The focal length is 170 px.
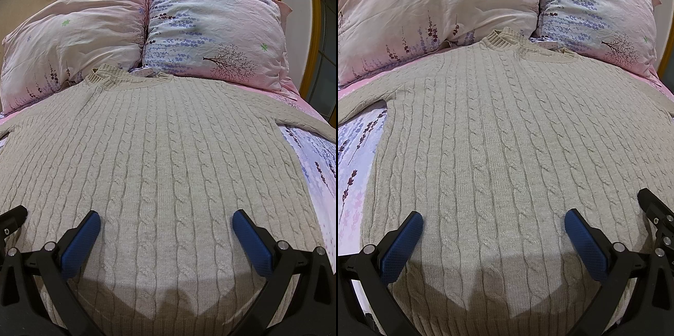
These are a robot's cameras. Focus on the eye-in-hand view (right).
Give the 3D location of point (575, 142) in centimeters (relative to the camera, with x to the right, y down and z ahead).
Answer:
(6.6, -2.3, 15.1)

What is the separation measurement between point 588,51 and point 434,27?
1.168ft

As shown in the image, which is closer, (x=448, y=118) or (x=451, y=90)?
(x=448, y=118)

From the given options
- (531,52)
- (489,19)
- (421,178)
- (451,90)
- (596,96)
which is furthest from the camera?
(531,52)

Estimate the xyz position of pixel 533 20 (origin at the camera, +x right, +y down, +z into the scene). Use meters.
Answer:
(0.071, -0.334, 0.278)

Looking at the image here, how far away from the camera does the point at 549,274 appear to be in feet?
0.297

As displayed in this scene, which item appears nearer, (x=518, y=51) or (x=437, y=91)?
(x=437, y=91)

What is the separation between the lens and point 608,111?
189 millimetres

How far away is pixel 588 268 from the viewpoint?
0.229 feet

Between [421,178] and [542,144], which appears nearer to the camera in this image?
[421,178]

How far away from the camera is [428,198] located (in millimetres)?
114

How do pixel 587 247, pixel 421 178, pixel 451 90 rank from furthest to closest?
pixel 451 90 > pixel 421 178 > pixel 587 247

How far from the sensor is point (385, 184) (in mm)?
115

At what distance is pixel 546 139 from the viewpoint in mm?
150

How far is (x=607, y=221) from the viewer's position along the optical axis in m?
0.110

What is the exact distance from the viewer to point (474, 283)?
0.085m

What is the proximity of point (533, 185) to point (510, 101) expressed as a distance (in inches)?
4.09

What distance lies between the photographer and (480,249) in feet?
0.323

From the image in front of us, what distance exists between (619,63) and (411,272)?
573 mm

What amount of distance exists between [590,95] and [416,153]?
0.231 metres

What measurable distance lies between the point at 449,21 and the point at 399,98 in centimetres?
19.9

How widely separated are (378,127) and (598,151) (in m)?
0.249

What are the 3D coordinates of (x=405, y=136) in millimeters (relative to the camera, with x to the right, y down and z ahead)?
(-99, -31, 146)
